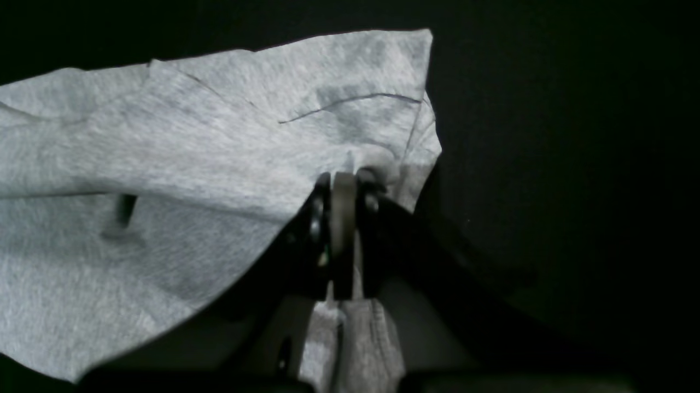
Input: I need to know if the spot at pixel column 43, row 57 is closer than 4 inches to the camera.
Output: no
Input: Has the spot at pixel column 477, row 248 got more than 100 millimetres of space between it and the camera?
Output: yes
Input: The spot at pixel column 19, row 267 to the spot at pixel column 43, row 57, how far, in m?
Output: 0.149
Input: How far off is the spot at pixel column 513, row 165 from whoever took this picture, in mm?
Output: 220
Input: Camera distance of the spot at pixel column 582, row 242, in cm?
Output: 20.9
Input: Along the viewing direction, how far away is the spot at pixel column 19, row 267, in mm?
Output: 184
